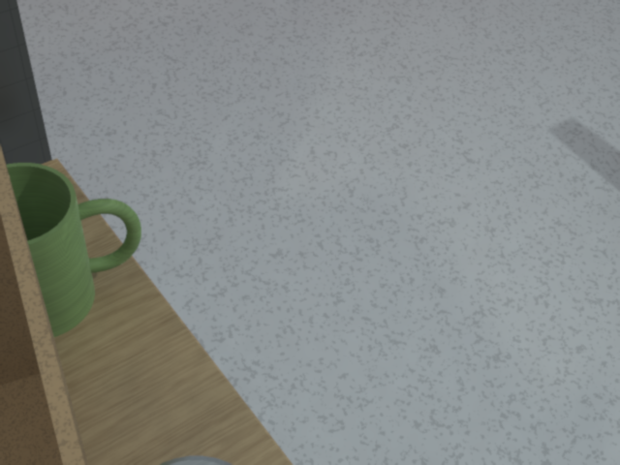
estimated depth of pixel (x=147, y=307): 0.57 meters
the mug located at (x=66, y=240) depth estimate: 0.51 meters
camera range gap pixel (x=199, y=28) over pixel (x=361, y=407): 0.78 meters
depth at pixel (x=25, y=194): 0.54 meters
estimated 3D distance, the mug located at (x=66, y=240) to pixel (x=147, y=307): 0.09 meters
